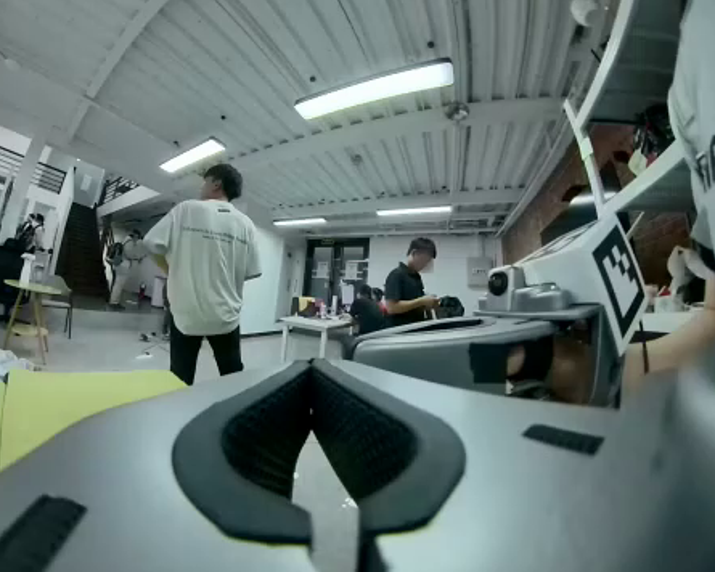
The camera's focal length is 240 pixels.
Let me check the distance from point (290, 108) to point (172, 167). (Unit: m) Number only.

1.690

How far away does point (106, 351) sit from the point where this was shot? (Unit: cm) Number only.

191.1

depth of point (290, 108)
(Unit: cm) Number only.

189.2

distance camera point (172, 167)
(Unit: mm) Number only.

2178

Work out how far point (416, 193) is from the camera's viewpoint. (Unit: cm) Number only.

384.9

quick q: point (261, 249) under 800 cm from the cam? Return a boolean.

true

